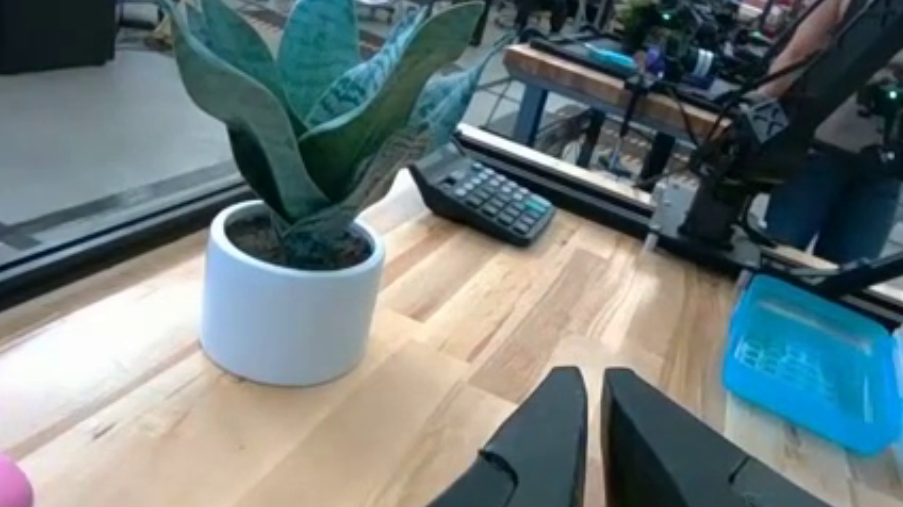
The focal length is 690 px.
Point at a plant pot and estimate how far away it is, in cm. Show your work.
Pixel: (284, 316)
Endpoints: (204, 280), (371, 315)
Apparent span = sqrt((371 - 204)^2 + (315 - 280)^2) = 171 px
Physical span: about 9.3 cm
Depth = focal length * physical span / apparent span = 690 * 9.3 / 171 = 37.5 cm
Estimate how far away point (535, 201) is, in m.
0.743
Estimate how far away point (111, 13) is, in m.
2.982
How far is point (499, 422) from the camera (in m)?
0.426
